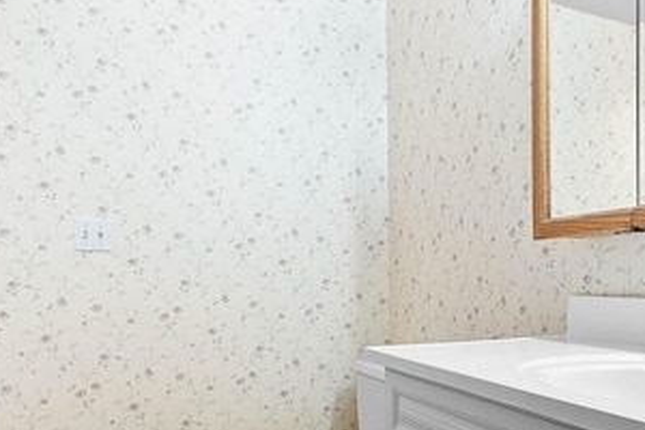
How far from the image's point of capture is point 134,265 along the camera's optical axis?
2440 millimetres

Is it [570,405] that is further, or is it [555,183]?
[555,183]

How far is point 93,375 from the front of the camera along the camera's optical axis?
2375mm

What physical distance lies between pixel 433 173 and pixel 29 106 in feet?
4.36

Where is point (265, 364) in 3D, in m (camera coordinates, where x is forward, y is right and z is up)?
(2.52, -0.20, -0.57)

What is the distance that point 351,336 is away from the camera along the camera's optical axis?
262cm

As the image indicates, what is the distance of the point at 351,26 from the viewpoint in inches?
108

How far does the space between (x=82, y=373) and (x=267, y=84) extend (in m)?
1.21

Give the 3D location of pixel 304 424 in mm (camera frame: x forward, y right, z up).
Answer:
(2526, -64, -816)

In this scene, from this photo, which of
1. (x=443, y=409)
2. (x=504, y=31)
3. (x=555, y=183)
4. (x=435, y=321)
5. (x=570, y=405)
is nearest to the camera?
(x=570, y=405)

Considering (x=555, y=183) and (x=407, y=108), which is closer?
(x=555, y=183)

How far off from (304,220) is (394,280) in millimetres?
426

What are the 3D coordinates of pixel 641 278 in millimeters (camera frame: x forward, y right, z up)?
(1286, 678, -131)

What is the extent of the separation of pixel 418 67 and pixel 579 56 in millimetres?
978

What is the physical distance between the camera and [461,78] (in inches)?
83.2

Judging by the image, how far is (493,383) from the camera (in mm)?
846

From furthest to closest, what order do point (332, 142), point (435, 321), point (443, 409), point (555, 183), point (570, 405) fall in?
1. point (332, 142)
2. point (435, 321)
3. point (555, 183)
4. point (443, 409)
5. point (570, 405)

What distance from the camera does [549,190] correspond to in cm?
156

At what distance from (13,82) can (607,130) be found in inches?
74.0

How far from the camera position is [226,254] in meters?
2.52

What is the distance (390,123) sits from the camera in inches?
106

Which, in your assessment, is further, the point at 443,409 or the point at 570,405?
the point at 443,409

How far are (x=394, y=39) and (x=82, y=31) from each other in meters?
1.09
